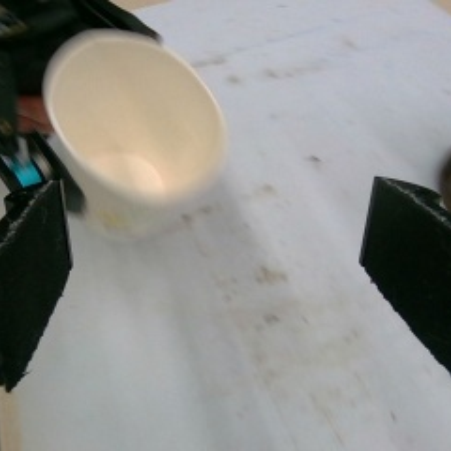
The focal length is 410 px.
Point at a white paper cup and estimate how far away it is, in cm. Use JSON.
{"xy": [138, 138], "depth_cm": 18.9}
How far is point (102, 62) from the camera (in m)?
0.163
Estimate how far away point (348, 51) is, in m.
0.418
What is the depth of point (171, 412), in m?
0.230
